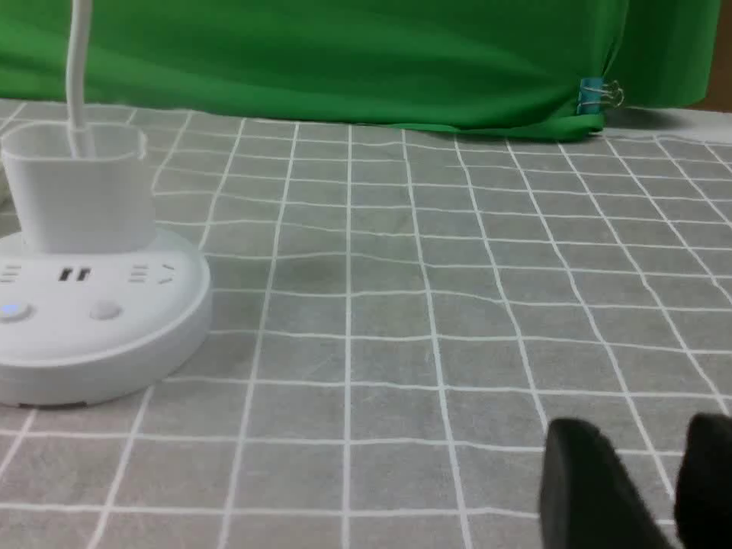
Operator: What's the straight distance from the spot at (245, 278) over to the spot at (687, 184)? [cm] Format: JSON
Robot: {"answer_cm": 39.4}
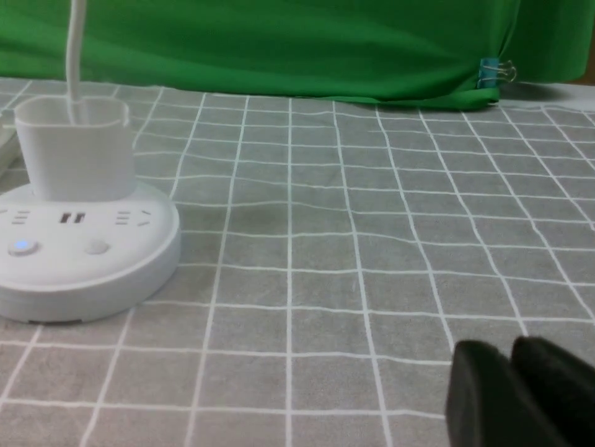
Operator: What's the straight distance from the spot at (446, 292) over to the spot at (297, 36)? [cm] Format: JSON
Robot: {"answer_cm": 36.4}
